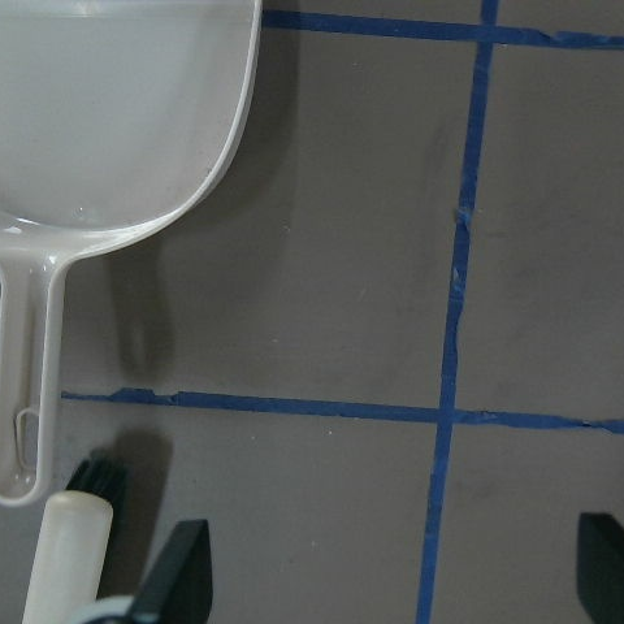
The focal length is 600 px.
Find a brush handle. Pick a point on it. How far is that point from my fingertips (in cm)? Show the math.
Where the fingertips would meet: pixel (388, 529), depth ≈ 16.0 cm
Brush handle: pixel (74, 532), depth ≈ 36.7 cm
Forward = object depth - fingertip depth = 36.7 - 16.0 = 20.7 cm
Right of the fingertips ≈ -17.6 cm
Down from the fingertips ≈ 7.6 cm
Straight-line distance = sqrt(forward^2 + right^2 + down^2) = sqrt(20.7^2 + (-17.6)^2 + 7.6^2) = 28.2 cm
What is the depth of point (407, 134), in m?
0.387
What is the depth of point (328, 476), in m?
0.419
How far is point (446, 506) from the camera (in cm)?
42.2
